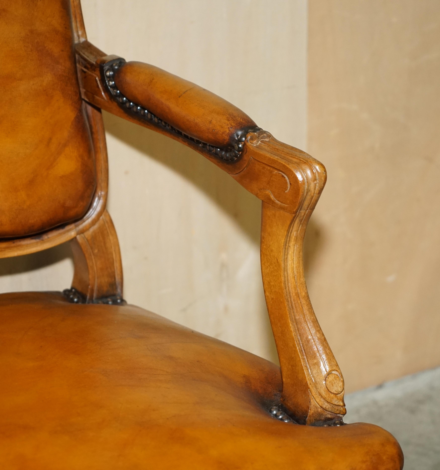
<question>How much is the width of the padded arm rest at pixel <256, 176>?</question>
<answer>2.3 inches</answer>
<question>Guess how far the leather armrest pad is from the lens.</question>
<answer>30.0 inches</answer>
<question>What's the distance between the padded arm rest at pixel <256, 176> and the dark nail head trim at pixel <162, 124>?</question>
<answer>5.0 inches</answer>
